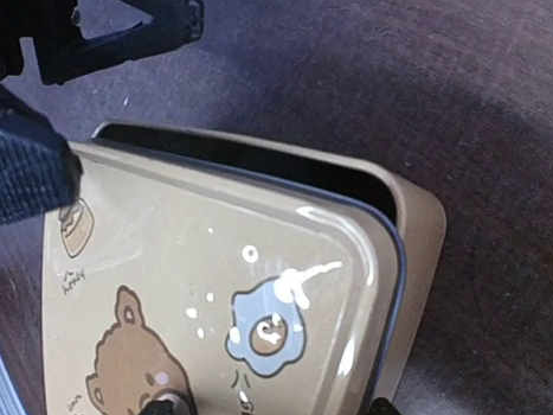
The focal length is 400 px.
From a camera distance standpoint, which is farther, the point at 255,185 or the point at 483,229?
the point at 483,229

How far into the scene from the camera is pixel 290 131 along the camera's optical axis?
0.147 meters

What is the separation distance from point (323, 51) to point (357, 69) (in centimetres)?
1.6

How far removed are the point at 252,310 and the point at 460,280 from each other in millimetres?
68

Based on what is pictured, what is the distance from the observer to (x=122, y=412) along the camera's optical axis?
10.4cm

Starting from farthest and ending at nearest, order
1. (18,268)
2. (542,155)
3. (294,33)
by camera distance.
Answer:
1. (18,268)
2. (294,33)
3. (542,155)

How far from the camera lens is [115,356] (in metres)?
0.104

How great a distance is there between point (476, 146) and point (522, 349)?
0.204ft

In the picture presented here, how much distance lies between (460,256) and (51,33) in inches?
6.43

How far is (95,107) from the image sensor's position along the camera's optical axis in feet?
0.741

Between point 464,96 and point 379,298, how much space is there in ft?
0.263

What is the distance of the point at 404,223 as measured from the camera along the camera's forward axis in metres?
0.072

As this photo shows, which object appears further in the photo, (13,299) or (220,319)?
(13,299)

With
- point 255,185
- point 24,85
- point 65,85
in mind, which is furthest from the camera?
point 24,85

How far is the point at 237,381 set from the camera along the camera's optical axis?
8.1 centimetres

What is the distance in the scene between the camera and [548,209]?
3.85 inches

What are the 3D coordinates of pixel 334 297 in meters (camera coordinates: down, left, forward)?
(0.015, -0.010, 0.068)

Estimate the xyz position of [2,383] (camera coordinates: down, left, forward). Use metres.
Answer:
(0.176, 0.270, 0.307)

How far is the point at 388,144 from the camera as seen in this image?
0.127m

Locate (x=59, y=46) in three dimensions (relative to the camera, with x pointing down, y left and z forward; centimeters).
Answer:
(-6.2, 8.4, 13.2)

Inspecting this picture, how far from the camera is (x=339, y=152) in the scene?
0.446ft

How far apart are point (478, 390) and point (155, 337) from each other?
0.096 meters

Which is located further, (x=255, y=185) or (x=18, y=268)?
(x=18, y=268)
